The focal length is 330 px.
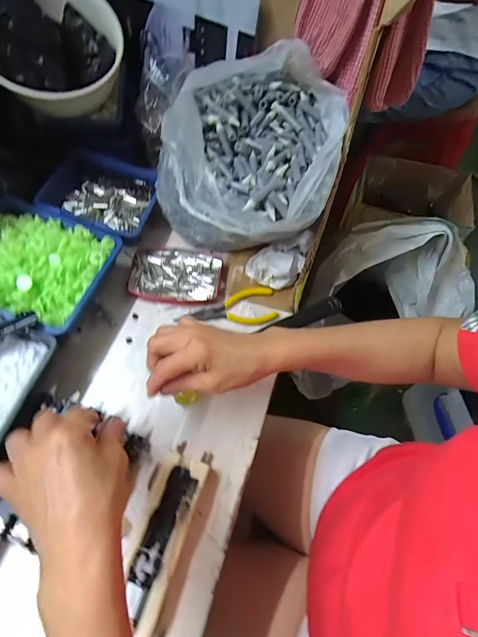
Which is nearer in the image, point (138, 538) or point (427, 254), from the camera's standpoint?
point (138, 538)

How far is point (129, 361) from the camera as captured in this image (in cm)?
40.3

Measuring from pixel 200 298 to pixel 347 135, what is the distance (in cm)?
25.9

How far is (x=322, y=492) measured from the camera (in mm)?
428

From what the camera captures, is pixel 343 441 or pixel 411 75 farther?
pixel 343 441

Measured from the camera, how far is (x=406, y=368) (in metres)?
0.343

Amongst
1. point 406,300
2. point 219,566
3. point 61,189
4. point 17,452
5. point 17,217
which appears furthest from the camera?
point 406,300

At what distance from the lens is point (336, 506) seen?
398 millimetres

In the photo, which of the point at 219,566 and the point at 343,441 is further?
the point at 343,441

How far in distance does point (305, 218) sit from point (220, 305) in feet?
0.483

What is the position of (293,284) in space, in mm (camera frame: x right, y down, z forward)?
(72, -45, 444)

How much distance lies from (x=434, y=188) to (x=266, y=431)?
970 mm

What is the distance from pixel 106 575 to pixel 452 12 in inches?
45.33

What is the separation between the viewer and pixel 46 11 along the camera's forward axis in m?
0.423

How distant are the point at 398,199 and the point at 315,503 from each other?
39.29 inches

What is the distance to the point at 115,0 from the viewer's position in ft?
1.477

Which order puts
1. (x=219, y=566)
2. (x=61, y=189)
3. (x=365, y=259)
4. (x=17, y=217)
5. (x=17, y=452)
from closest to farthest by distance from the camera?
(x=17, y=452), (x=219, y=566), (x=17, y=217), (x=61, y=189), (x=365, y=259)

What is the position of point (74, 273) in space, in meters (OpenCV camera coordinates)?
(-0.191, -0.052, 0.389)

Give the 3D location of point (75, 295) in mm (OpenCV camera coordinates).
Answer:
(-186, -26, 383)

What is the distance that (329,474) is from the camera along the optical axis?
431 mm

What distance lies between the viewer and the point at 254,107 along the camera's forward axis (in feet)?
1.389

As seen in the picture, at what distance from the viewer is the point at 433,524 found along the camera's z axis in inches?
9.33

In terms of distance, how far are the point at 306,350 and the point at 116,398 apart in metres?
0.223
